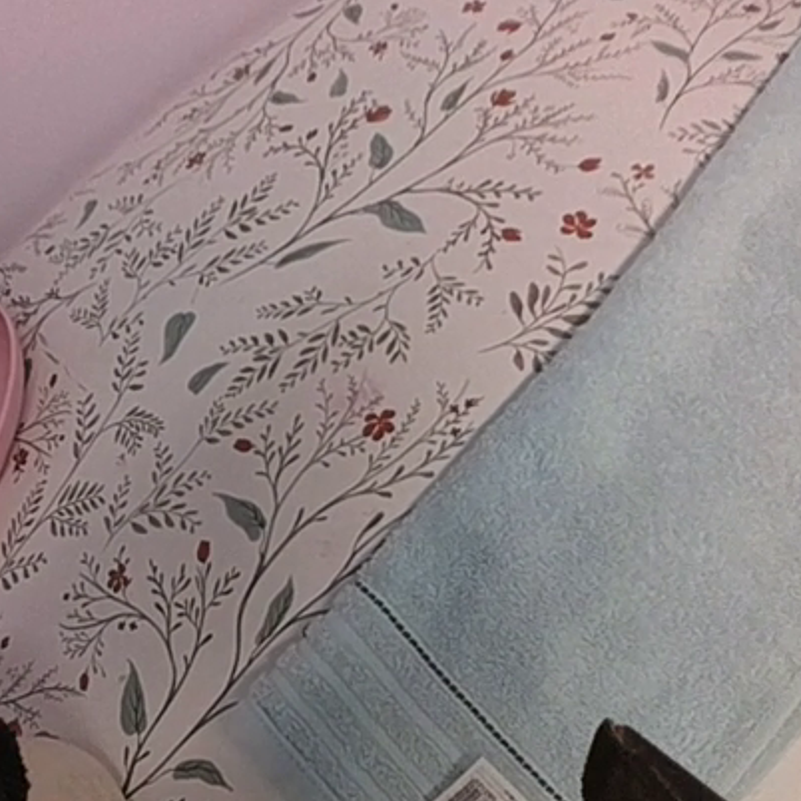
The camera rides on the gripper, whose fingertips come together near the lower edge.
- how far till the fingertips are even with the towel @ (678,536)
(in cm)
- To be level with the towel @ (678,536), the gripper must still advance 11.0 cm.
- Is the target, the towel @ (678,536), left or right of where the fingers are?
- To center on the towel @ (678,536), the arm must translate right.
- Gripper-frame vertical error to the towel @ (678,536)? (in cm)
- The TCP, moving up or down in the gripper's frame to center on the towel @ (678,536), needs to go 3.6 cm down.
